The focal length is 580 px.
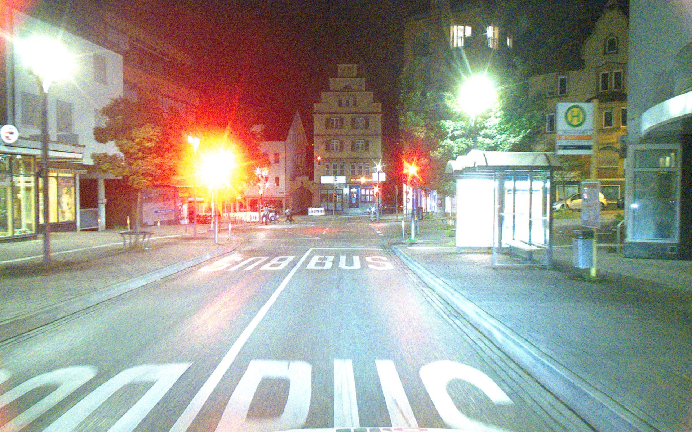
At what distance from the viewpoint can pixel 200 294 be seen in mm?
10597

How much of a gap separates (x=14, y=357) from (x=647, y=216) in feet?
51.1

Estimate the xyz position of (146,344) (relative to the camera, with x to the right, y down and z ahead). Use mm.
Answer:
(-2319, 1428, 6591)

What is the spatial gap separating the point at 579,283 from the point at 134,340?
782 cm

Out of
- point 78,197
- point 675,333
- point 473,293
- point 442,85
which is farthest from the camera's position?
point 78,197

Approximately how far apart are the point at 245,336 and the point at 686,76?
11.9 meters

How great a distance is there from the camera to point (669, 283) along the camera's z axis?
427 inches

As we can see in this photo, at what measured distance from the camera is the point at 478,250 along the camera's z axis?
18.8m

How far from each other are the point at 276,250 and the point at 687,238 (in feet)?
42.4

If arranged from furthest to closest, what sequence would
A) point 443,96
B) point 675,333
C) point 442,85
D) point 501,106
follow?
point 442,85 → point 443,96 → point 501,106 → point 675,333

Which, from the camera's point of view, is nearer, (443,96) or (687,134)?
(687,134)

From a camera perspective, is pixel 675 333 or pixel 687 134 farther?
pixel 687 134

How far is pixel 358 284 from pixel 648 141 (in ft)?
31.8

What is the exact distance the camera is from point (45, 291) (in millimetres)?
10308

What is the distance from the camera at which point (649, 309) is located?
801 cm

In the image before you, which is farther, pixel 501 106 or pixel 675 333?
pixel 501 106

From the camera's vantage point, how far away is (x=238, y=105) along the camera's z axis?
53494 mm

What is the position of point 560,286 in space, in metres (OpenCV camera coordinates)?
(3.67, 1.25, 10.22)

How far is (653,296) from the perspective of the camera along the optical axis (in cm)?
911

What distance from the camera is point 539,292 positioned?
31.2 feet

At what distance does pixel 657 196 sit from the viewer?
16.1 m

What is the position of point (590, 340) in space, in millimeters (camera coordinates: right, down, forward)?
(2498, 1275, 6096)

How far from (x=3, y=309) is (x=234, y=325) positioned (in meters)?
3.57
